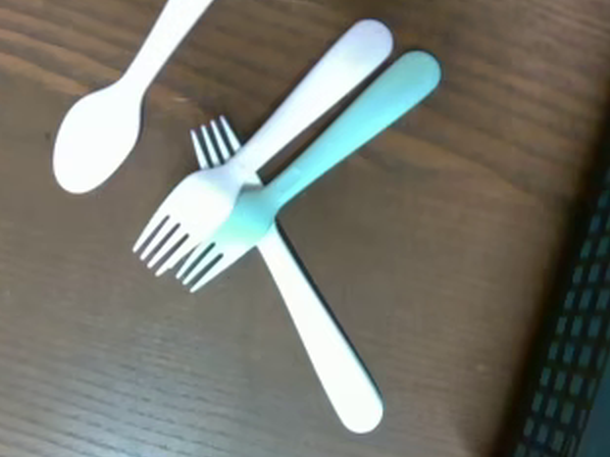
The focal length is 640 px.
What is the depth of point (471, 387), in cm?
30.9
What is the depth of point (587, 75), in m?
0.311
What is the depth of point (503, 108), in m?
0.309
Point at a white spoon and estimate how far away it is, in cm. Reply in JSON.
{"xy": [97, 136], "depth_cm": 29.5}
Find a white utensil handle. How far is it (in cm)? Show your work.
Position in the image: (350, 389)
Endpoints: (271, 230), (370, 429)
Span in the image = √((370 - 271)² + (429 - 230)²) = 222 px
True span ≈ 10.6 cm
Distance from the camera = focal length × true span / span in the image = 640 × 10.6 / 222 = 30.6 cm
